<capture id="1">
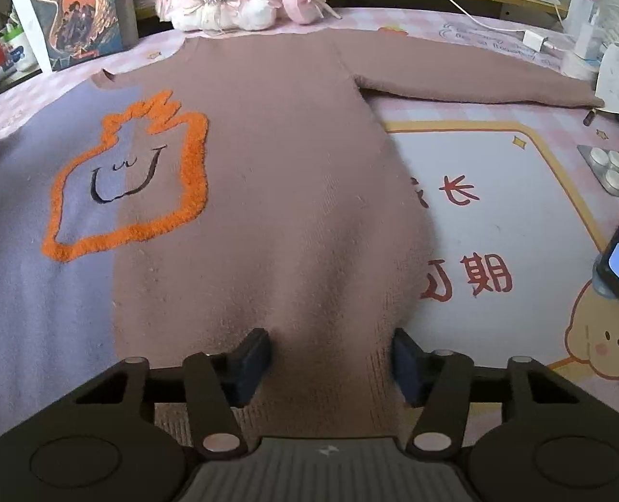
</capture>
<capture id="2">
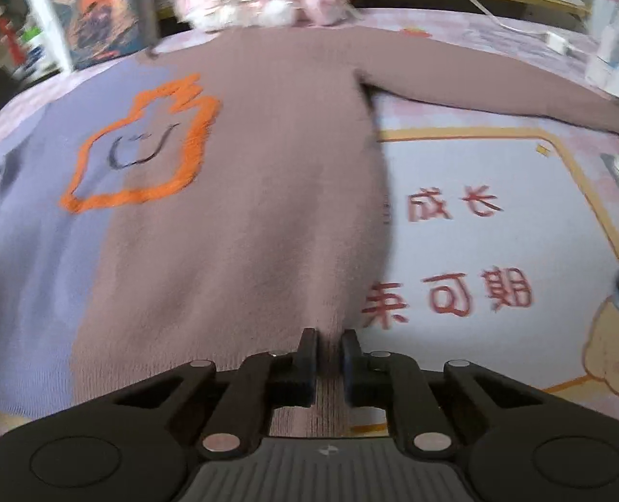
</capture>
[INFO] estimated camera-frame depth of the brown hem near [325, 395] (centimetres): 13
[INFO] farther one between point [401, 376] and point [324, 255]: point [324, 255]
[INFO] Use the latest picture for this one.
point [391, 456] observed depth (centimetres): 5
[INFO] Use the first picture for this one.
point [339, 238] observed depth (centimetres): 17
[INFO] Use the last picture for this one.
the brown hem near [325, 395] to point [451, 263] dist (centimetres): 10
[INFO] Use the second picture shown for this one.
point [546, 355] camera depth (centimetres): 15
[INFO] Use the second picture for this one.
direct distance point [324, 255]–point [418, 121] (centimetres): 14
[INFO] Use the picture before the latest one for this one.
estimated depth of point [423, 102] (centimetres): 27
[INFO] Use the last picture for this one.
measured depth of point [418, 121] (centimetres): 25
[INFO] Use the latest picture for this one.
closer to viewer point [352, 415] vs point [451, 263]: point [352, 415]
